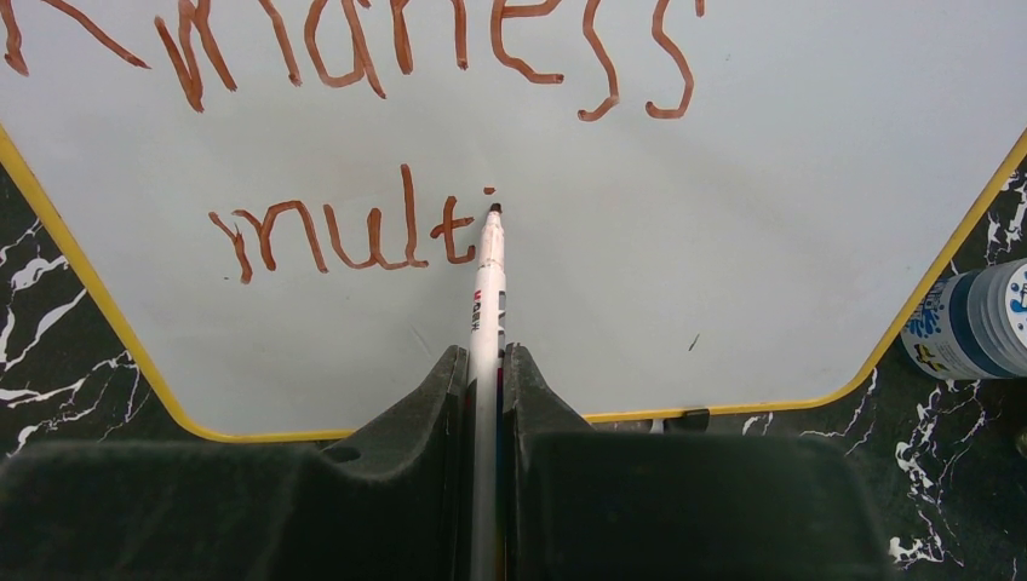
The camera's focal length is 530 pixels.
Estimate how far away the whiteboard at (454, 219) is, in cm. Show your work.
True size ≈ 34.4 cm
Edge pixels: (44, 219), (963, 219)
Apparent size = 963 − 44 = 919 px
Depth = focal length × true size ÷ apparent size = 530 × 34.4 ÷ 919 = 19.8 cm
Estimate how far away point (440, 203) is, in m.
0.187
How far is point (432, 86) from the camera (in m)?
0.160
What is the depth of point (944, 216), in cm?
21.0
